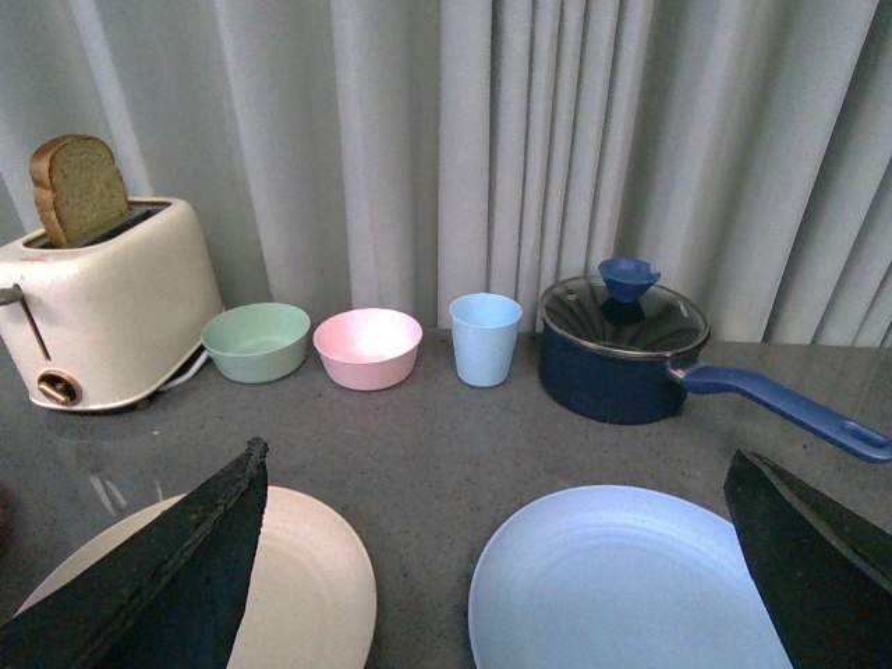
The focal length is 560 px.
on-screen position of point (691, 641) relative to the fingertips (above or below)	below
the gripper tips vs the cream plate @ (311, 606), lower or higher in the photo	higher
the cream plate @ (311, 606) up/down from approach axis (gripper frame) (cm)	25.8 down
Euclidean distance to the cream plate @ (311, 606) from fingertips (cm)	31.2
